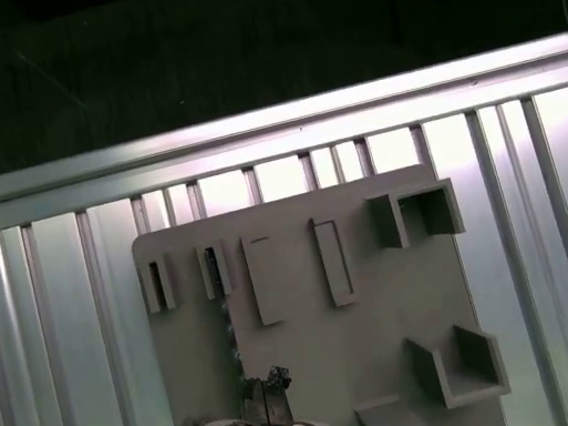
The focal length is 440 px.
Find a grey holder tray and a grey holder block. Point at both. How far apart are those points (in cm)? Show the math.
Grey holder tray: pixel (338, 285), depth ≈ 27.9 cm
Grey holder block: pixel (466, 378), depth ≈ 26.2 cm
Gap across the image ≈ 9.2 cm
Depth gap = 27.9 - 26.2 = 1.7 cm
Total distance = √(gap across the image² + depth gap²) = √(9.2² + 1.7²) = 9.4 cm
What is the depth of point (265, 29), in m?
1.125
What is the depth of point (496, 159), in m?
0.297
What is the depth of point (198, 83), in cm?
111.9
